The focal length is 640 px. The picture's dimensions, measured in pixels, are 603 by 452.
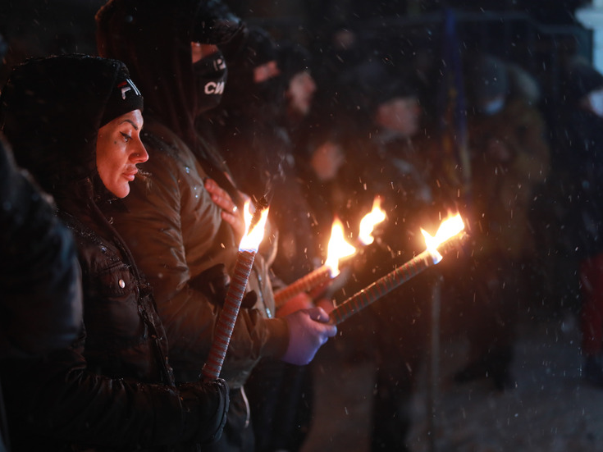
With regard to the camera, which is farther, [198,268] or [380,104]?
[380,104]

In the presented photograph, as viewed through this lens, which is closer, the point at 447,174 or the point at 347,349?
the point at 447,174

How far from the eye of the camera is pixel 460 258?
478cm

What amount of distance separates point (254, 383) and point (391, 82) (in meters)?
2.48

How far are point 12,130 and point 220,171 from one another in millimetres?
1171

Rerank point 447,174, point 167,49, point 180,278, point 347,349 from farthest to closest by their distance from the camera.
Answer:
point 347,349, point 447,174, point 167,49, point 180,278

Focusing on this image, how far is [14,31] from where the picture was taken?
556 cm

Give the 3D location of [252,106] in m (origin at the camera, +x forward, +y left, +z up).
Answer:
(3.83, 0.30, 0.72)

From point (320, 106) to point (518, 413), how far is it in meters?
2.76

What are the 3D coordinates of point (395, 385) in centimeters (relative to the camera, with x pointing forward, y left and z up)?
(376, -55, -93)

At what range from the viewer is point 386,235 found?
381 centimetres

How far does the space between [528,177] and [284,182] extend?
2.75 m

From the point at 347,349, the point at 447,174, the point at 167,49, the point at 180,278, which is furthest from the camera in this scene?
the point at 347,349

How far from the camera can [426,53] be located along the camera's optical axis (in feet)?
19.8

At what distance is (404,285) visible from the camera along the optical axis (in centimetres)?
373

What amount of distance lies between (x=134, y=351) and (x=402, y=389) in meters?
2.37

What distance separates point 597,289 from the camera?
220 inches

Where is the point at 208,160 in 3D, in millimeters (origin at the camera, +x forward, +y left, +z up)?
(2785, 406, 287)

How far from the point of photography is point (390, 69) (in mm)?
5814

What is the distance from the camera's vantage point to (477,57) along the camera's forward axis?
5990 millimetres

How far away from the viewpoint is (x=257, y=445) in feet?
11.9

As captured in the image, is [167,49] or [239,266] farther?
[167,49]

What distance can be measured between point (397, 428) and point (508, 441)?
108 cm
